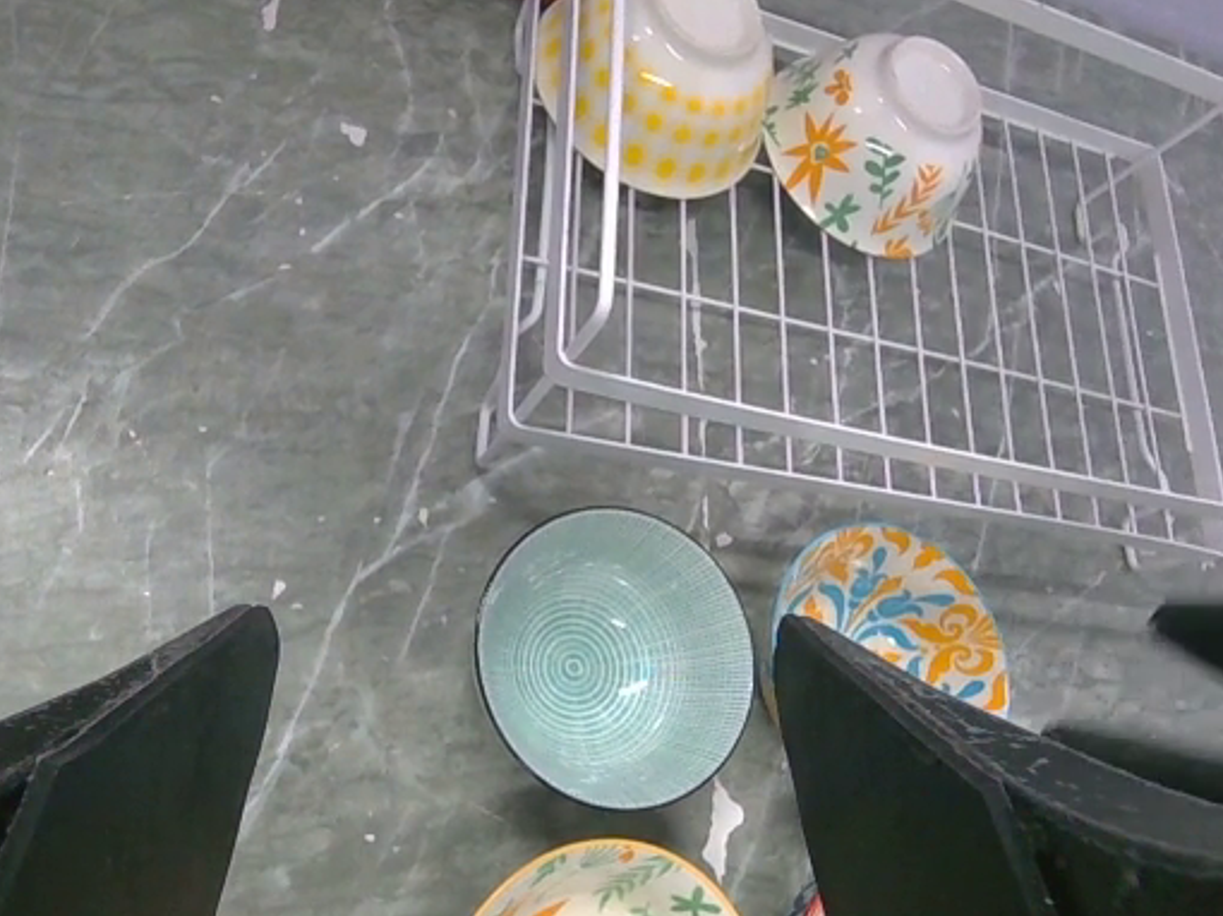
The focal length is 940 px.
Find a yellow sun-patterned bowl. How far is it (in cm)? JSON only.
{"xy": [694, 77], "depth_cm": 39.9}
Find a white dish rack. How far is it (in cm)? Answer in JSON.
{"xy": [1015, 375], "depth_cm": 54.5}
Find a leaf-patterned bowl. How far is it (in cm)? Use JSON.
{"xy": [876, 581], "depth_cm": 43.5}
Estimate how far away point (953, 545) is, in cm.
49.3
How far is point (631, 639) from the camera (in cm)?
39.5
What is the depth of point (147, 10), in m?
0.42
